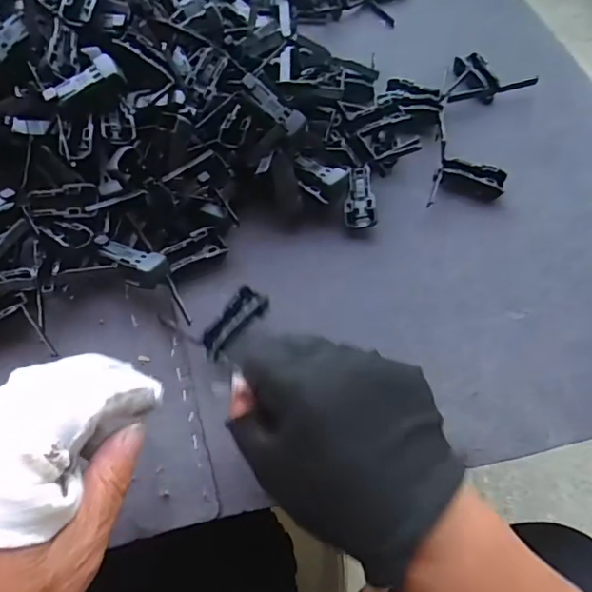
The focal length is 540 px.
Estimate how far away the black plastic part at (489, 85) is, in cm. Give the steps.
Opposite edges: (452, 74), (538, 77)
Real size ≈ 7.2 cm
Size in the image = sqrt((538 - 452)^2 + (77 - 74)^2) = 86 px
Distance from the camera = focal length * real size / size in the image = 540 * 7.2 / 86 = 45.2 cm
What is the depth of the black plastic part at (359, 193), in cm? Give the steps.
Opposite edges: (355, 167), (361, 230)
Real size ≈ 4.4 cm
Size in the image = sqrt((361 - 355)^2 + (230 - 167)^2) = 63 px
Distance from the camera = focal length * real size / size in the image = 540 * 4.4 / 63 = 37.7 cm
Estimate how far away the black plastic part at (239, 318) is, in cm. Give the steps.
Opposite edges: (259, 292), (207, 356)
Real size ≈ 4.8 cm
Size in the image = sqrt((259 - 207)^2 + (356 - 292)^2) = 82 px
Distance from the camera = focal length * real size / size in the image = 540 * 4.8 / 82 = 31.6 cm
